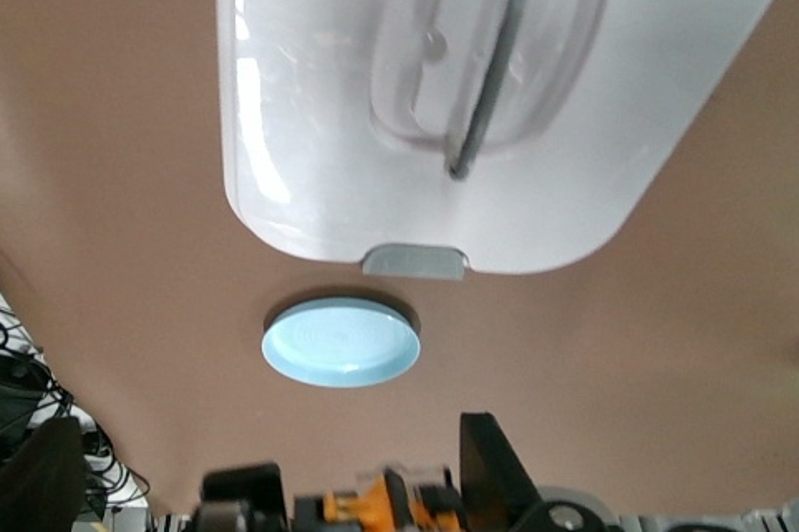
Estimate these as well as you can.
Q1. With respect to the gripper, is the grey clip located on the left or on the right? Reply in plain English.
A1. That's right.

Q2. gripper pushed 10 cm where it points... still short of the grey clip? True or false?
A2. True

